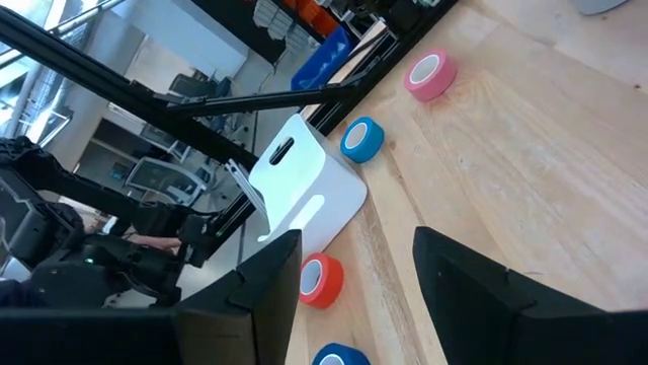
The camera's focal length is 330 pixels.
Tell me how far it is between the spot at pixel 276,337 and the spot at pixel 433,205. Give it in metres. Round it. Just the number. 0.28
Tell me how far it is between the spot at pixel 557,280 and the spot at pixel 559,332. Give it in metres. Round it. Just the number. 0.21
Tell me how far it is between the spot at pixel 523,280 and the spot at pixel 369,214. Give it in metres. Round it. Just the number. 0.33
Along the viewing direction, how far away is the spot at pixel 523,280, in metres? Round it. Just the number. 0.07
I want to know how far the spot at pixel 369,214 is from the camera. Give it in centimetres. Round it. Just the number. 40
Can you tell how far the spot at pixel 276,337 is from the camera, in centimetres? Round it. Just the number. 7
